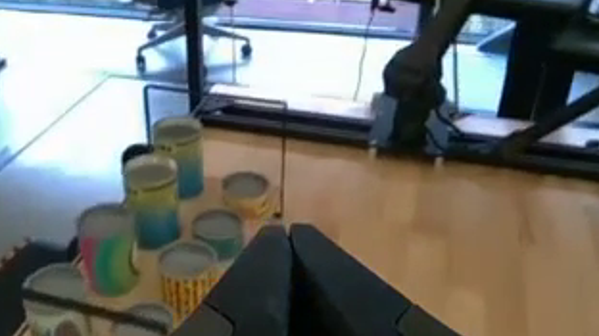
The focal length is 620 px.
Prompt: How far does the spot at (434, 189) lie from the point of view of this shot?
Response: Around 98.9 cm.

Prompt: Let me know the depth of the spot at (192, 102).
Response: That's 301.4 cm.

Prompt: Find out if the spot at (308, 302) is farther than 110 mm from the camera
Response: nope

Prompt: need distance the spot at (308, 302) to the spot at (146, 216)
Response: Roughly 68.7 cm in a straight line.

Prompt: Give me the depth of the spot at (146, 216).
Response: I'd say 74.5 cm.

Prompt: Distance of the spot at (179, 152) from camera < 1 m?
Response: yep

